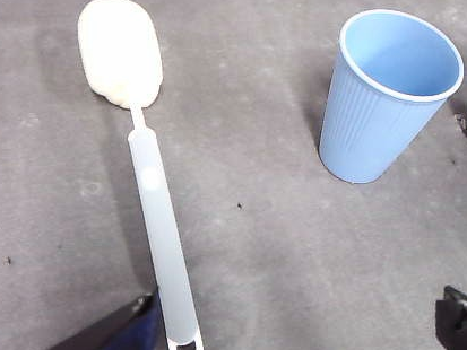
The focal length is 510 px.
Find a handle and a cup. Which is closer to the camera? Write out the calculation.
Handle: at (164, 242), depth ≈ 31.9 cm
Cup: at (398, 67), depth ≈ 36.7 cm
Comparison: 31.9 < 36.7
Answer: handle
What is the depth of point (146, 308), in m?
0.118
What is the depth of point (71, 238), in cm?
31.6
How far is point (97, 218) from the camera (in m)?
0.328
